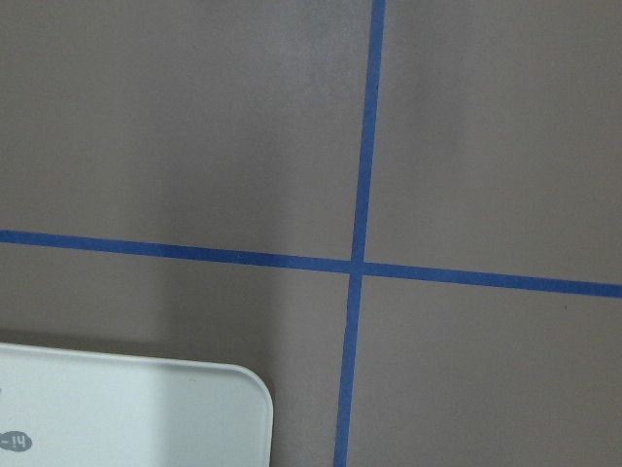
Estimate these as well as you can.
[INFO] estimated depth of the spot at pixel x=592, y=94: 34.8cm.
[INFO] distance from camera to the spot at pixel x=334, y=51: 35.2cm.
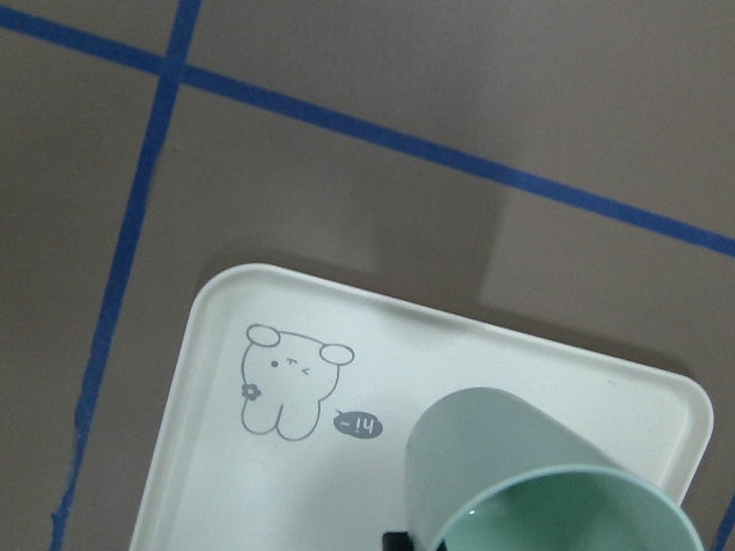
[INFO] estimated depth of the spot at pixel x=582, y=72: 25.6cm.
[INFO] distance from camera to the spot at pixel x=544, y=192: 26.8cm.
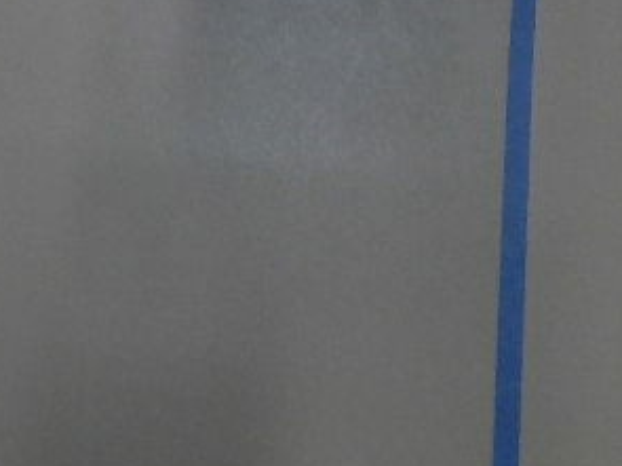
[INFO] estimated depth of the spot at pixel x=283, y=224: 39.5cm.
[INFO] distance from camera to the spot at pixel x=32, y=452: 37.2cm.
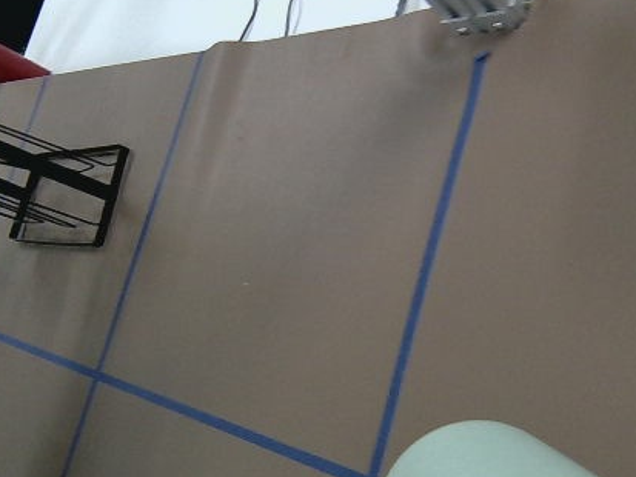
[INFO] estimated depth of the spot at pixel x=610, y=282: 44.4cm.
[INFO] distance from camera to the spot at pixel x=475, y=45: 56.1cm.
